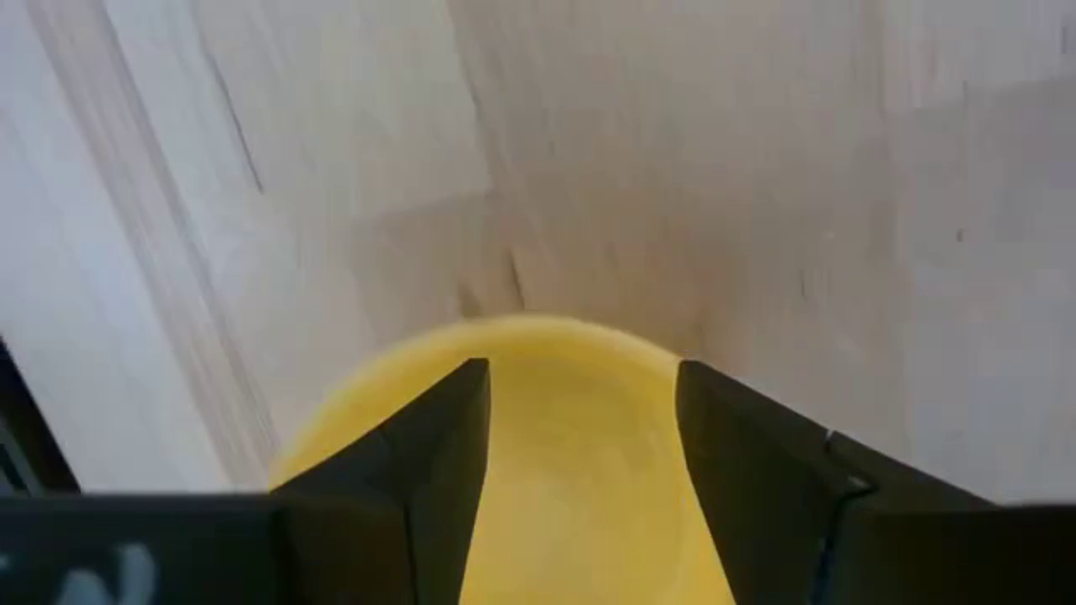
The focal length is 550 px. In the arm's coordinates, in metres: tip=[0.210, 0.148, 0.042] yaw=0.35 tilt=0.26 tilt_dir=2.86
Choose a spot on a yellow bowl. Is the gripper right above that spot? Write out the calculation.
Yellow bowl: at (599, 394)
Where the gripper would land: (608, 343)
Gap right in the image ≈ -0.002 m
Gap up in the image ≈ -0.015 m
Image right, in the arm's axes = (cos(yaw), sin(yaw)) = (cos(0.35), sin(0.35)) = (0.939, 0.343)
Image up, in the arm's axes = (-sin(yaw), cos(yaw)) = (-0.343, 0.939)
Move = gap right × image right + gap up × image up = -0.002 × (0.939, 0.343) + (-0.015) × (-0.343, 0.939) = (0.003, -0.015) m
Target = tip + move = (0.210, 0.148) + (0.003, -0.015) = (0.213, 0.133) m
Length of the move = √(0.003² + (-0.015)²) = 0.015 m
Lined up (within 0.02 m)? 0.015 < 0.02, so yes
